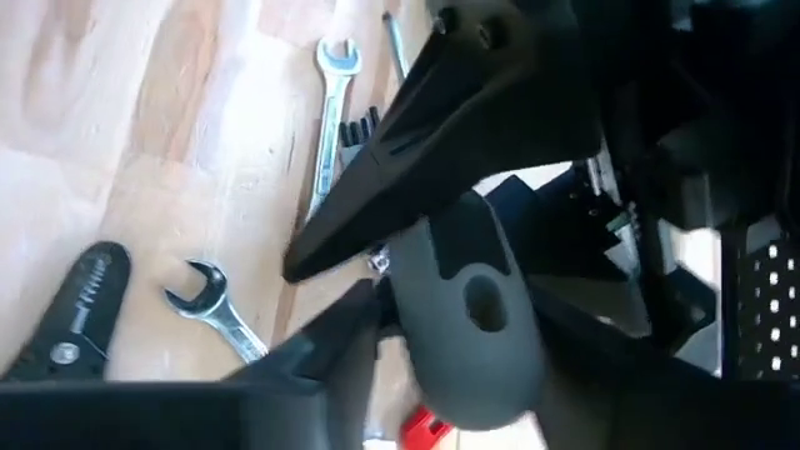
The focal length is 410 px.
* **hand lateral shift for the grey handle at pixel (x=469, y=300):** 0.3 cm to the right
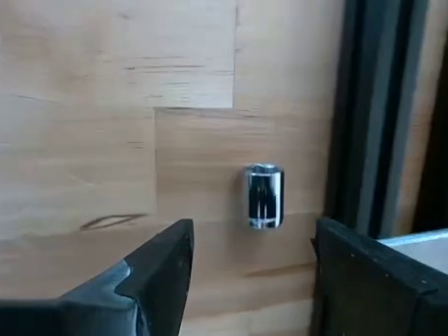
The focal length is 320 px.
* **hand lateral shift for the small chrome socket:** 0.4 cm to the right
